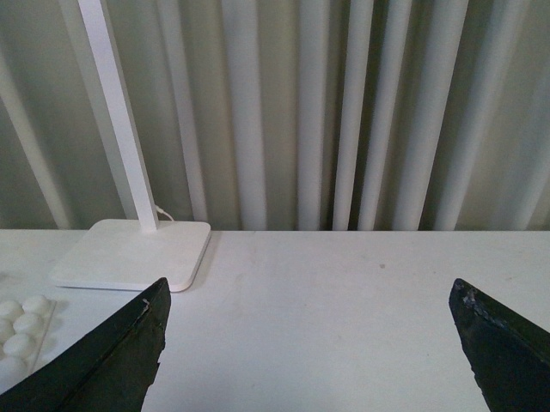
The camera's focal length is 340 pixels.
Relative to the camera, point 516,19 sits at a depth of 438mm.
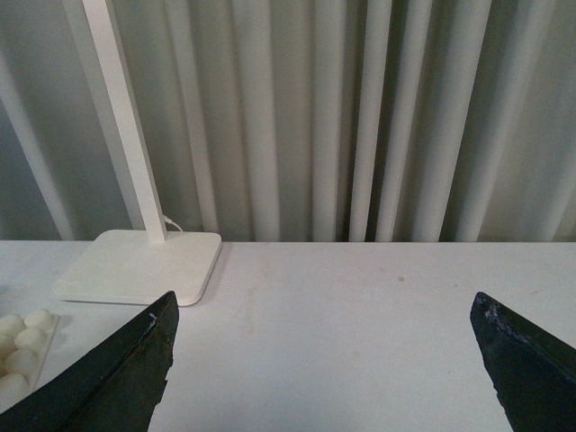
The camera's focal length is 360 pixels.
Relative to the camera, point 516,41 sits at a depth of 458mm.
